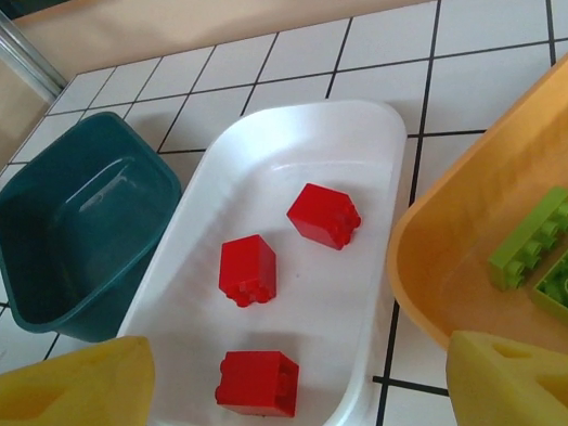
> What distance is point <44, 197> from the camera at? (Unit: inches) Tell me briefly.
19.0 inches or so.
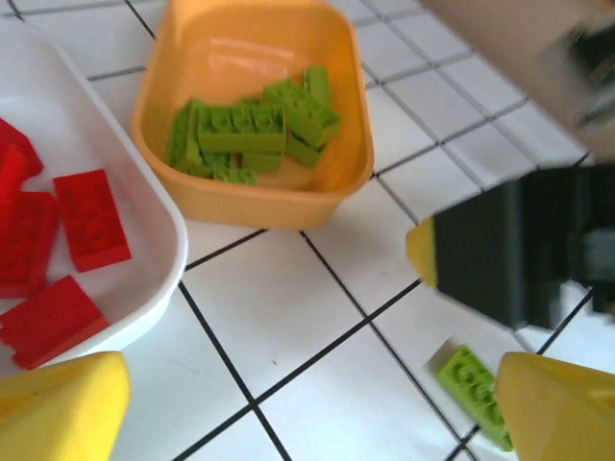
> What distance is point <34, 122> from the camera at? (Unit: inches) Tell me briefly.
11.2 inches or so.
